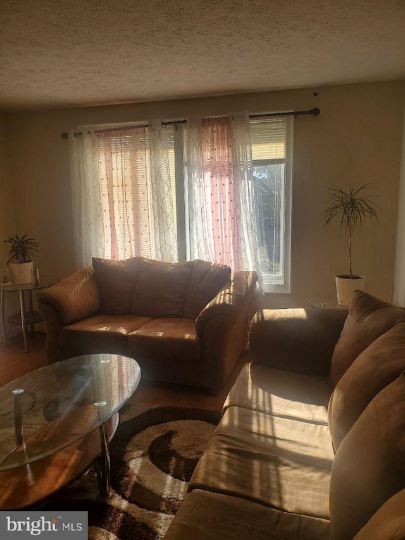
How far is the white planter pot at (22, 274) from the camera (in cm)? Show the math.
Opposite edges: (9, 268), (33, 268)
Physical size ≈ 24.5 cm
Apparent size = 33 − 9 = 24 px
Focal length ≈ 380 px
Depth = focal length × physical size ÷ apparent size = 380 × 24.5 ÷ 24 = 387.9 cm
